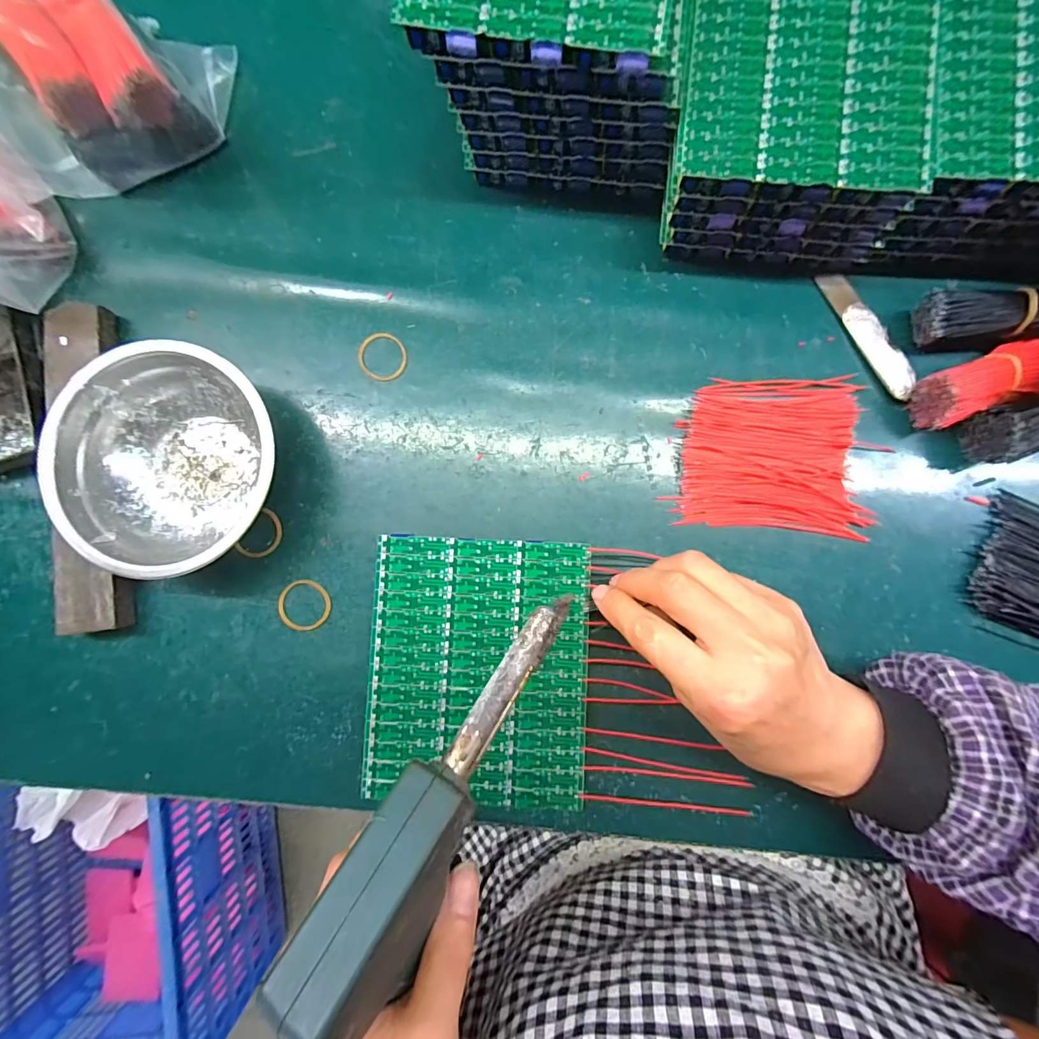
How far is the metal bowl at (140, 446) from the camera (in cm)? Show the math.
Endpoints: (156, 340), (156, 580)
Physical span ≈ 14.0 cm
Apparent span = 580 − 340 = 240 px
Focal length ≈ 460 px
Depth = focal length × physical span / apparent span = 460 × 14.0 / 240 = 26.8 cm
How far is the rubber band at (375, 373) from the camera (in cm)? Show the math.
Endpoints: (356, 357), (408, 357)
Physical span ≈ 3.3 cm
Apparent span = 408 − 356 = 52 px
Depth = focal length × physical span / apparent span = 460 × 3.3 / 52 = 29.2 cm
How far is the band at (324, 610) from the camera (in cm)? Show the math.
Endpoints: (276, 606), (332, 606)
Physical span ≈ 3.4 cm
Apparent span = 332 − 276 = 56 px
Depth = focal length × physical span / apparent span = 460 × 3.4 / 56 = 27.9 cm
